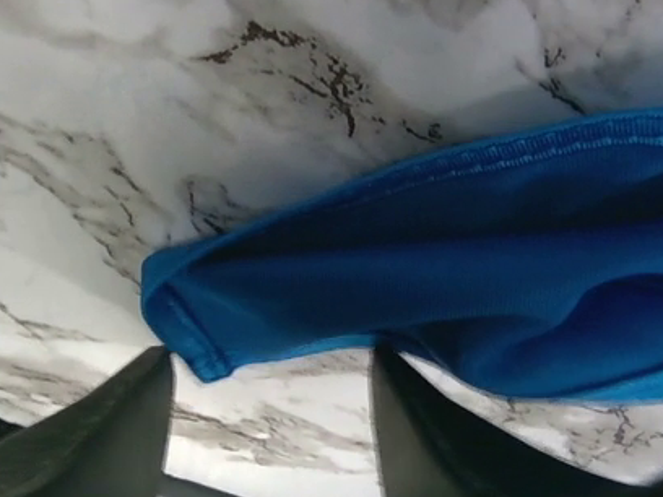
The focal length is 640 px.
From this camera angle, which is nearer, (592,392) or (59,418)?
(59,418)

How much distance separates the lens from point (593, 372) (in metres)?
0.114

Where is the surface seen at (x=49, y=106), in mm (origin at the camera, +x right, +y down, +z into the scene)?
(-44, -22, 98)

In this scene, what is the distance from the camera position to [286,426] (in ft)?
0.623

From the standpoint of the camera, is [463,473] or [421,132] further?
[421,132]

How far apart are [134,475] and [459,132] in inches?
3.05

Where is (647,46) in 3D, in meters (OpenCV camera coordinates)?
(0.043, -0.028, 0.091)

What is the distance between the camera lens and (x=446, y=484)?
0.072 meters

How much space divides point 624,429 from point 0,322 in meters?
0.173

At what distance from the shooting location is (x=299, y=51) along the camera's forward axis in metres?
0.091

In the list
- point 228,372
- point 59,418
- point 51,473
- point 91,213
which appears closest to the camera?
point 51,473

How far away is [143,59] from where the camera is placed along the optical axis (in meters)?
0.092

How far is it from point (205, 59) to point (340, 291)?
0.044 metres

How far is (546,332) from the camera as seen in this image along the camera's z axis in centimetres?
11.0

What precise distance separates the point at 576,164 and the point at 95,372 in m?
0.129

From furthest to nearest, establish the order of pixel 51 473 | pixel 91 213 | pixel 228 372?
pixel 228 372, pixel 91 213, pixel 51 473

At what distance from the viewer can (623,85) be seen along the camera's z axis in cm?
9.6

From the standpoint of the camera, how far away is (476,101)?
9.8 cm

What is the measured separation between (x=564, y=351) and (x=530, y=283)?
0.069 feet

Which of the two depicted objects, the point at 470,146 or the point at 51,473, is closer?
the point at 51,473

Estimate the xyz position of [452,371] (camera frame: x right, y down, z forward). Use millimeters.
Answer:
(23, 23, 122)

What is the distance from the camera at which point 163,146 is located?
0.105 metres
